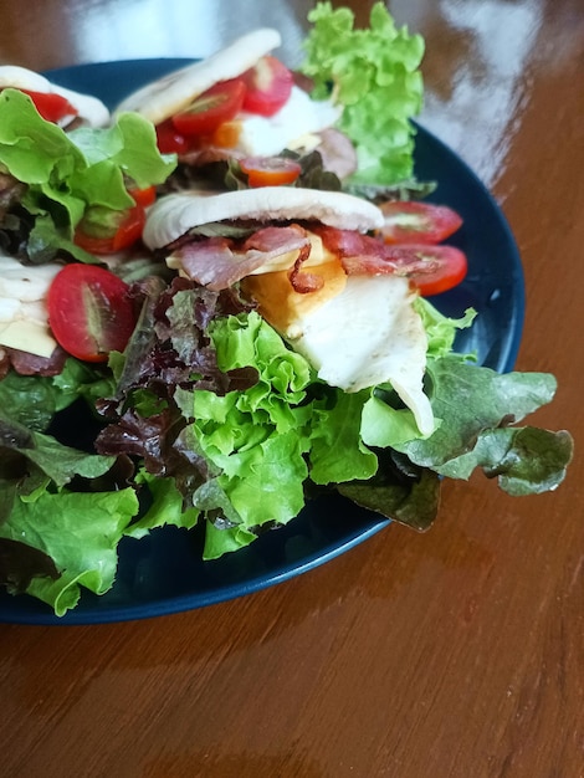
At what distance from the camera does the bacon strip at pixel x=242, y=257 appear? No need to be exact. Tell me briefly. Depth: 42 cm.
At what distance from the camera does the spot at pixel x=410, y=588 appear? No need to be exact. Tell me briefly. Depth: 42 cm.
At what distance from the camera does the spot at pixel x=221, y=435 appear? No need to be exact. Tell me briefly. Depth: 41 cm.
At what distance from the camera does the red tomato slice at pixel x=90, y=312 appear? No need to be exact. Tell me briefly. Depth: 43 cm.
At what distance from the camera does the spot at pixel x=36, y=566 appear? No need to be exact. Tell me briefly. Depth: 38 cm.
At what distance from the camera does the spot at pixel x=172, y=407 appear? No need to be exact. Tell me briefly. Depth: 40 cm.
